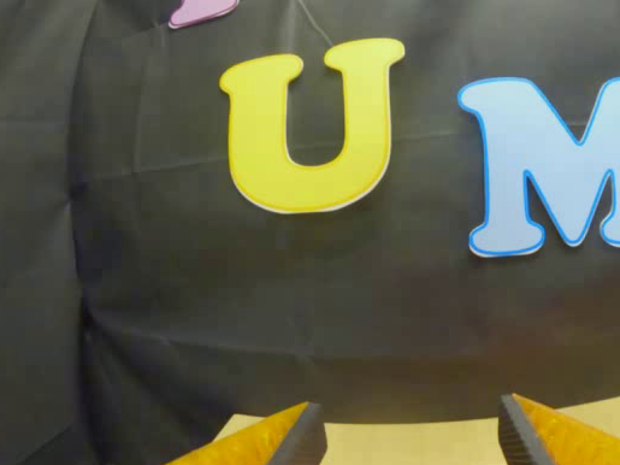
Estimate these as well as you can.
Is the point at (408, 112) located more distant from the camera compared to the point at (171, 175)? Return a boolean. false
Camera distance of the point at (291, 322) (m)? 0.693 m
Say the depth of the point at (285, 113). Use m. 0.696 m
